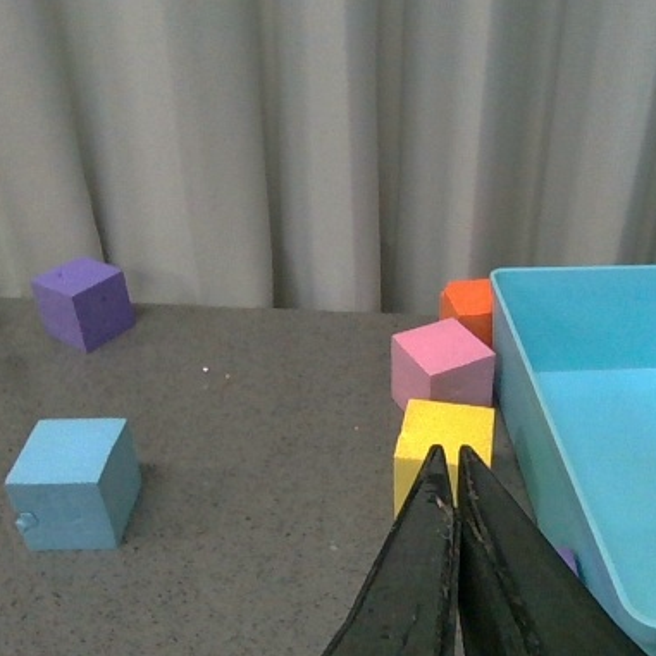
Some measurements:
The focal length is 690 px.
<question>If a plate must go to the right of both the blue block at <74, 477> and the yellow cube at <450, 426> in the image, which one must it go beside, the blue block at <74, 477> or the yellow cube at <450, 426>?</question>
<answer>The yellow cube</answer>
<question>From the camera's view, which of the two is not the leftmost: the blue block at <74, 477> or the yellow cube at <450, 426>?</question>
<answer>The yellow cube</answer>
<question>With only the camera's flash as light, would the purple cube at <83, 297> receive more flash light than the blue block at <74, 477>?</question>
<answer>No</answer>
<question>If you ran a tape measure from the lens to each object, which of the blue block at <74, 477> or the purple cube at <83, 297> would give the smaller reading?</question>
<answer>The blue block</answer>
